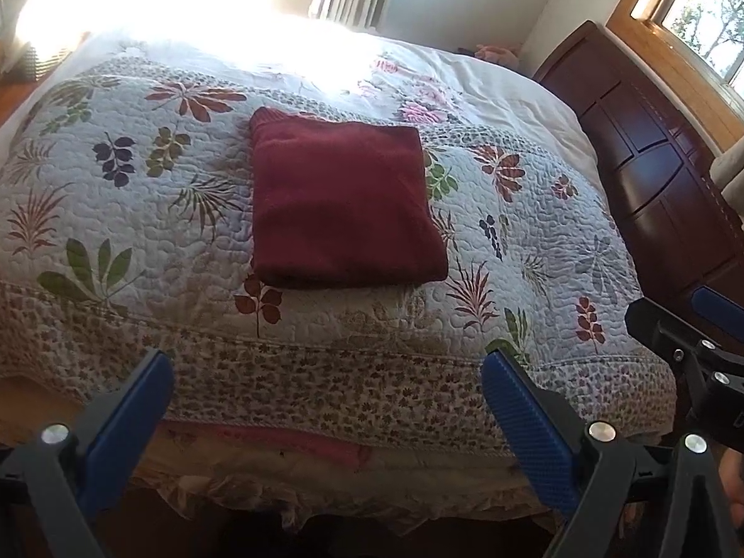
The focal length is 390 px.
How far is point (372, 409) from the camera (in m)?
0.494
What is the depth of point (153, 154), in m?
0.517
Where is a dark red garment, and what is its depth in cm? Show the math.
Location: (343, 200)
Endpoints: (254, 198), (426, 194)
Apparent span = sqrt((426 - 254)**2 + (198 - 194)**2) = 172 px
Real span ~ 22.1 cm
Depth = focal length * real span / apparent span = 390 * 22.1 / 172 = 50.1 cm
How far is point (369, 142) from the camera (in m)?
0.529
